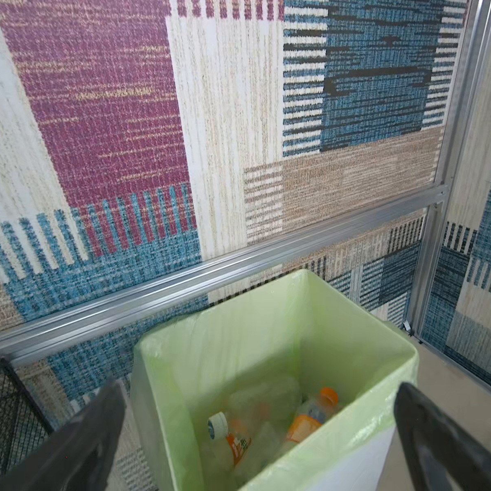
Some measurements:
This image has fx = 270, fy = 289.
Which direction, left or right, aligns the end effector with the white cap? Return JSON.
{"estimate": "left"}
Which direction, left or right, aligns the end effector with the bin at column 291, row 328? Return JSON.
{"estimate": "right"}
Looking down the gripper's axis, how far ahead of the tips is the white cap (cm)? A rough figure will do. Return JSON.
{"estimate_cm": 20}
Vertically, in the tool's frame, how far is it from the tool tip's line to the white cap (cm)? A rough figure will do. Return JSON. Use signs: + is down.
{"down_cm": 34}
How far does the camera sit from the bin (cm)? A rough figure will do. Return JSON.
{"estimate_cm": 50}
